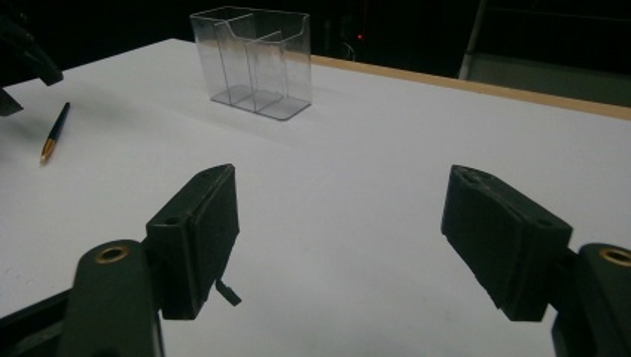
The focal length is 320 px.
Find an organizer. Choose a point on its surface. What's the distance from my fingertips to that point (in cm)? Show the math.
Where the fingertips would meet: pixel (340, 203), depth: about 11.2 cm
Organizer: pixel (253, 42), depth: about 31.6 cm
Forward = object depth - fingertip depth = 31.6 - 11.2 = 20.4 cm
Right of the fingertips: about -6.8 cm
Down from the fingertips: about -14.3 cm
Total distance = sqrt(forward^2 + right^2 + down^2) = sqrt(20.4^2 + (-6.8)^2 + (-14.3)^2) = 25.8 cm
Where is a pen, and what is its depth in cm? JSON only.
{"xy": [54, 136], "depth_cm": 33.8}
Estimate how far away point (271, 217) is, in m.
0.24
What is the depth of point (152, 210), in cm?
24.8
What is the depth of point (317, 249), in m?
0.21
